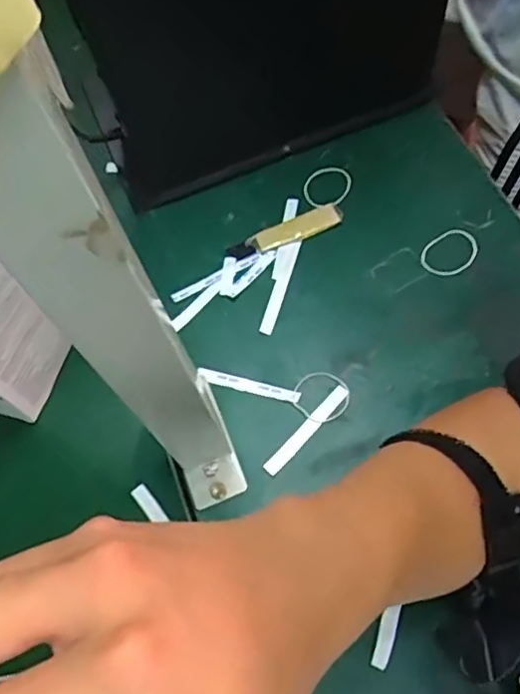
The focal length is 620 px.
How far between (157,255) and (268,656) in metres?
0.404

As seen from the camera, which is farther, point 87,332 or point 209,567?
point 87,332

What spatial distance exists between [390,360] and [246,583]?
31.9cm

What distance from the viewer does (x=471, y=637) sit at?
1.023 feet

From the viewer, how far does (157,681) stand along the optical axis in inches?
6.54

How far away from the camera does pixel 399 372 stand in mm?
490

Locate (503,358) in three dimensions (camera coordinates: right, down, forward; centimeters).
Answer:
(19.3, 0.9, 48.7)

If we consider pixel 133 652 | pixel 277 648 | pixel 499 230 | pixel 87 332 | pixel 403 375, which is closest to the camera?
pixel 133 652

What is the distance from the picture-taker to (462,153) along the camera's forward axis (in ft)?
1.881

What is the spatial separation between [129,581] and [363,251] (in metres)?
0.410

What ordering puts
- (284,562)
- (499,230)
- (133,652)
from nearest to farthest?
(133,652) < (284,562) < (499,230)

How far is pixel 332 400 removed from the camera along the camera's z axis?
1.583 ft

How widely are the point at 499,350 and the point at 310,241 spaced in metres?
0.184

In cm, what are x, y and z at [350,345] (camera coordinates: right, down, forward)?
(7.4, -0.1, 50.5)

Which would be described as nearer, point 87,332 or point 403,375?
point 87,332

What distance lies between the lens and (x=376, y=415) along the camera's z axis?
1.565ft

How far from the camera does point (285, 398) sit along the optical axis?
19.31 inches

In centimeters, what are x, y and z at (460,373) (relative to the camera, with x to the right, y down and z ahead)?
(15.9, 2.1, 48.7)

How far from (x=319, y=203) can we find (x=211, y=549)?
0.415 metres

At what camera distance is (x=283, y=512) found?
249 mm

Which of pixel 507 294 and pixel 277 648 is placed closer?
pixel 277 648

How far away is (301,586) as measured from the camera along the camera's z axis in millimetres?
215

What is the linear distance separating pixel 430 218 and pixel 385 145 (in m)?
0.101
